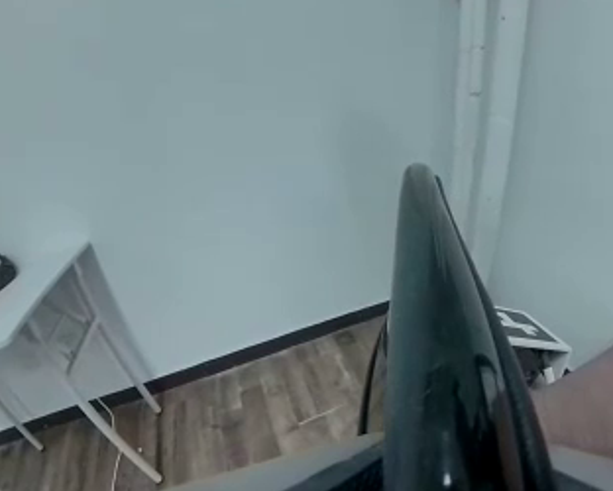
Q: I need to know which of the surface at (391, 209) and the surface at (323, 401) is farther from the camera.
A: The surface at (391, 209)
Q: Tell me the distance between the camera and the surface at (452, 122).
A: 128 centimetres
Q: hey which is further back, the surface at (285, 350) or the surface at (558, 65)
A: The surface at (285, 350)
Q: which one is more distant the surface at (590, 236) or the surface at (378, 236)
A: The surface at (378, 236)
